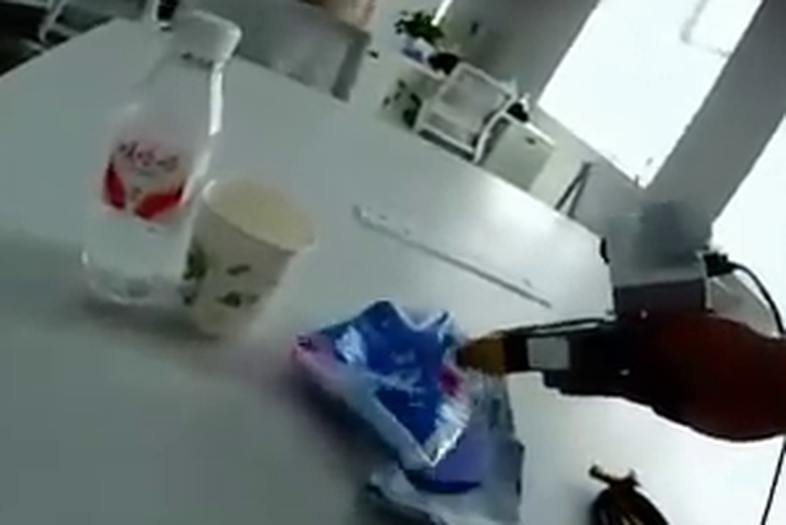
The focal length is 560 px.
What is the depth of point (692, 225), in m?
0.261
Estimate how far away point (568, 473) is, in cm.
41.0
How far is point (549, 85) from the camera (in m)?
4.117
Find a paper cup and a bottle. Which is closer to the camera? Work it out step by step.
Paper cup: at (251, 230), depth ≈ 32.1 cm
Bottle: at (164, 133), depth ≈ 26.1 cm
Compare the depths: 26.1 < 32.1
Closer: bottle
